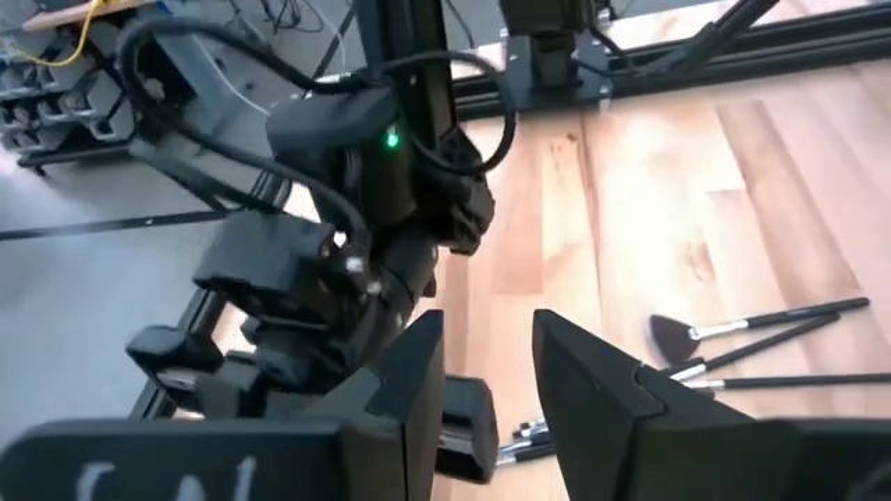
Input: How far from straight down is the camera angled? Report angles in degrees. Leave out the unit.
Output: 42
